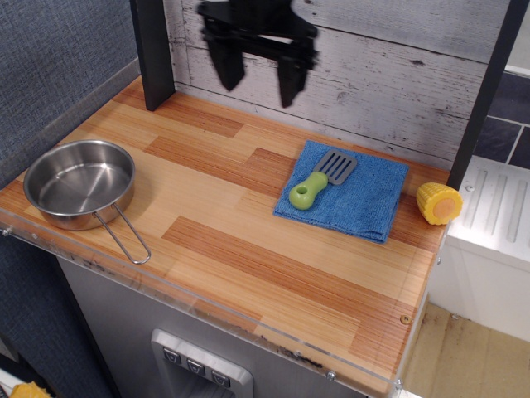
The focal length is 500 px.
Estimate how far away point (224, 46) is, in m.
0.391
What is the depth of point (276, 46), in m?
0.375
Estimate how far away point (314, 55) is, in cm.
36.2
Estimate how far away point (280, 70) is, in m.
0.371
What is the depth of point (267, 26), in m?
0.360
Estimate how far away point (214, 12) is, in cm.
38.0
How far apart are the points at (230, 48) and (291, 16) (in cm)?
6.2
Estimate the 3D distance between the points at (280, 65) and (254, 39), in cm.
3.4
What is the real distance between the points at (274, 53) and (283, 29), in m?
0.023
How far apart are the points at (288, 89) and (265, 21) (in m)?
0.052
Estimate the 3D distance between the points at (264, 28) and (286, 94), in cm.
5.3
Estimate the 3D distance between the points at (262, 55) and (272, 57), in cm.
0.9
